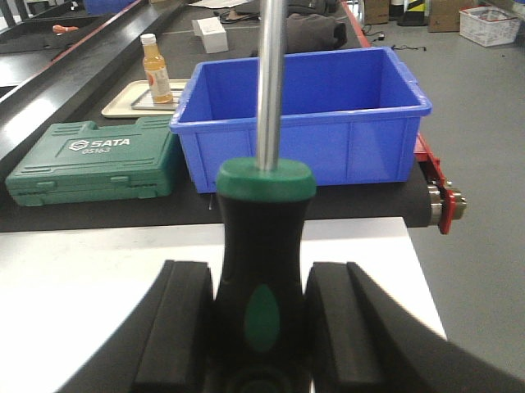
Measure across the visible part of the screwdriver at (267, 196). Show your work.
True size ≈ 2.3 cm
Opposite edges: (217, 195), (311, 197)
Size in pixels = √((311 − 217)² + (197 − 195)²) = 94 px
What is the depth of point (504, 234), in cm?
174.0
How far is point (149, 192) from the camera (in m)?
0.861
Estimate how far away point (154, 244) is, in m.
0.812
